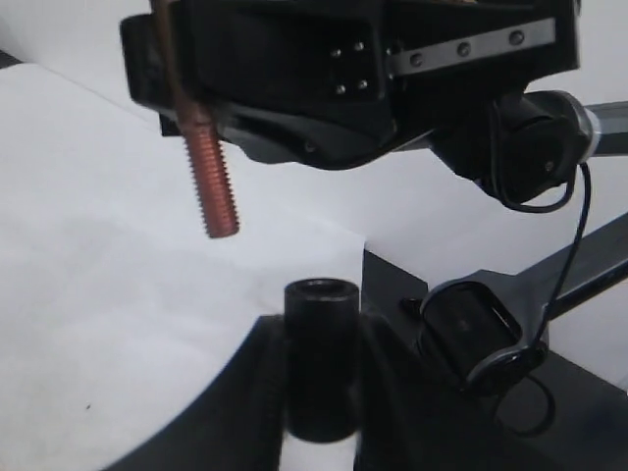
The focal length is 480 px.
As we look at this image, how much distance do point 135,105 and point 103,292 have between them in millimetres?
377

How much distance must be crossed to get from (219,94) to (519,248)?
0.709 metres

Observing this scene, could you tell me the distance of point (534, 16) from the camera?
0.156 metres

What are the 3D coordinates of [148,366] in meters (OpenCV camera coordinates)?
(-0.136, 0.128, 0.416)

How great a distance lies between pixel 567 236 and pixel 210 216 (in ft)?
2.350

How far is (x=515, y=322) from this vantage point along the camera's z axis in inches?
16.49

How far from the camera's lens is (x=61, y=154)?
1.955ft

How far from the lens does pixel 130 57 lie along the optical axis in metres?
0.129

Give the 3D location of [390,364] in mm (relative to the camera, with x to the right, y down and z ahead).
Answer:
(15, 27, 89)

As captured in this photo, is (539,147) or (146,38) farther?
(539,147)

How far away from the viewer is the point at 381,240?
2.587 feet

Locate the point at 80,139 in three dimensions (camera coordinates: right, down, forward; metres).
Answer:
(-0.300, -0.104, 0.642)

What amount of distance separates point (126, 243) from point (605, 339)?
0.735m

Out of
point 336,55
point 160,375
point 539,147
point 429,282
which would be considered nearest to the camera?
point 336,55

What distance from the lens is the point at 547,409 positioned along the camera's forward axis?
66.6cm

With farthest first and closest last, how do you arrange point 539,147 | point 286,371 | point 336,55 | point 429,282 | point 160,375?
1. point 429,282
2. point 160,375
3. point 539,147
4. point 336,55
5. point 286,371

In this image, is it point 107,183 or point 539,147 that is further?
point 107,183

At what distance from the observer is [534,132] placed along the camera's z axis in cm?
28.1

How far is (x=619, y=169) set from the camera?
641 millimetres

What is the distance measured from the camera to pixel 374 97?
0.154 metres

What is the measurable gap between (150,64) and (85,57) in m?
0.675

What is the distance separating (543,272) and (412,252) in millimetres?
354

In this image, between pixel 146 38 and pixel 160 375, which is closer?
pixel 146 38
